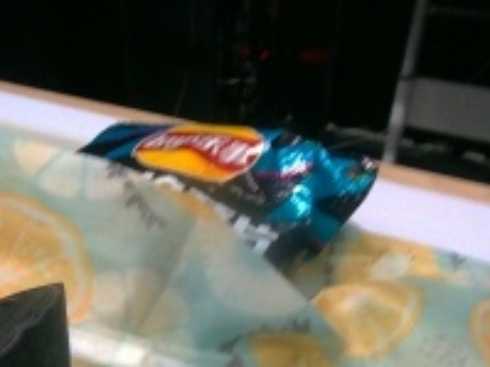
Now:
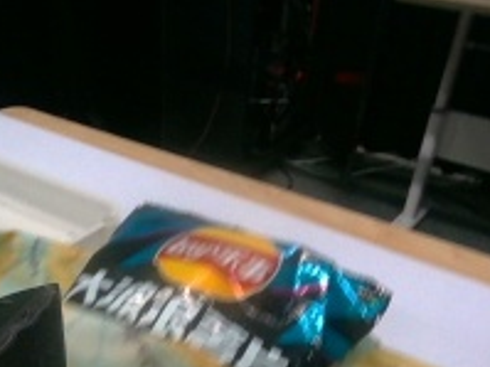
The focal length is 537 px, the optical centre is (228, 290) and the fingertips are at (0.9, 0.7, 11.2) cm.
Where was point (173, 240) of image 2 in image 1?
[150, 137]
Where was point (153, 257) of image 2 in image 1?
[131, 151]
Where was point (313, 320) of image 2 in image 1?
[299, 199]
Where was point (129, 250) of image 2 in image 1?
[104, 149]
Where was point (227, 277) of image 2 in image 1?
[209, 160]
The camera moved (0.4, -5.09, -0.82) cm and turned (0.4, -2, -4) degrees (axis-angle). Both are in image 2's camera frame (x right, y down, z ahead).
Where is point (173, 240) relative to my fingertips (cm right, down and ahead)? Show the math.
Match in image 1: (150, 137)
Lens distortion: small
Without the rotation = (150, 137) rotated by (-0.4, 2, 4) degrees = (180, 137)
Parallax in y = 137 - 240 = -103 px
Pixels from centre = 137 - 290 = -153 px
Depth = (focal length · move down - pixels from centre · move ahead) / parallax = (537 · (-5.09) - (-153) · (-0.82)) / (-103) = (-2733.33 - 125.46) / (-103) = -2858.79 / (-103) = 27.8 cm
Right of the camera = (x - centre x) · depth / focal length = (173 - 228) · 27.8 / 537 = -2.8 cm
Down from the camera = (y - centre y) · depth / focal length = (240 - 290) · 27.8 / 537 = -2.6 cm
From the fingertips = (right, down, depth) - fingertips = (-2.8, -2.6, 27.8) - (0.9, 0.7, 11.2) = (-3.7, -3.3, 16.6) cm
Would closing now pinch that exact spot? no
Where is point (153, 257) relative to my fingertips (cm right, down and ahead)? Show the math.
Match in image 1: (131, 151)
Lens distortion: small
Without the rotation = (131, 151) rotated by (-0.4, 2, 4) degrees = (160, 150)
Parallax in y = 150 - 257 = -107 px
Pixels from centre = 150 - 290 = -140 px
Depth = (focal length · move down - pixels from centre · move ahead) / parallax = (537 · (-5.09) - (-140) · (-0.82)) / (-107) = (-2733.33 - 114.8) / (-107) = -2848.13 / (-107) = 26.6 cm
Right of the camera = (x - centre x) · depth / focal length = (153 - 228) · 26.6 / 537 = -3.7 cm
Down from the camera = (y - centre y) · depth / focal length = (257 - 290) · 26.6 / 537 = -1.6 cm
From the fingertips = (right, down, depth) - fingertips = (-3.7, -1.6, 26.6) - (0.9, 0.7, 11.2) = (-4.6, -2.3, 15.4) cm
Would closing now pinch that exact spot? no
